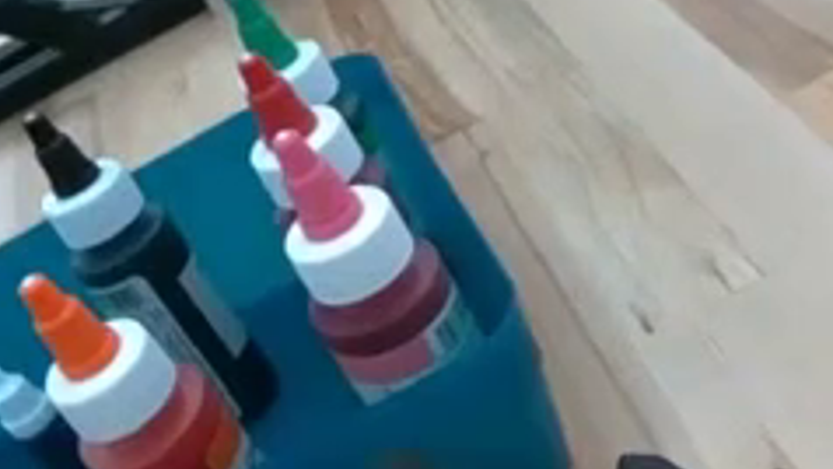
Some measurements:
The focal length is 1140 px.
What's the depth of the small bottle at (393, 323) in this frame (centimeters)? 25.7 cm.
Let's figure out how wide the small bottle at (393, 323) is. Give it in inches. 1.0 in.
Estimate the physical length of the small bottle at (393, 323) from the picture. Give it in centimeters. 6.1 cm.
